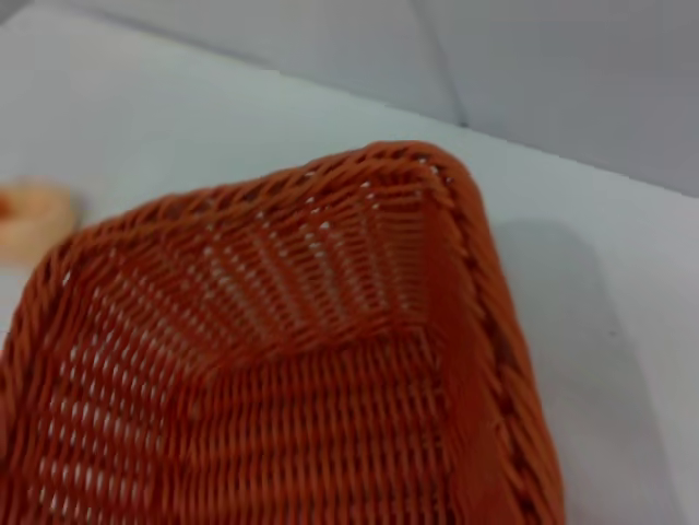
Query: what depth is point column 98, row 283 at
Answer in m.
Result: 0.307
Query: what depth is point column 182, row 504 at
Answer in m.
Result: 0.309
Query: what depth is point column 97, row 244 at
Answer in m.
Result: 0.297
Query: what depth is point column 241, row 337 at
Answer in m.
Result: 0.339
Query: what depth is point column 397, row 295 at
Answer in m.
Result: 0.313
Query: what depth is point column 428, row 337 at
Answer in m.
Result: 0.313
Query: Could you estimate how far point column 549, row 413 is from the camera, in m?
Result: 0.293
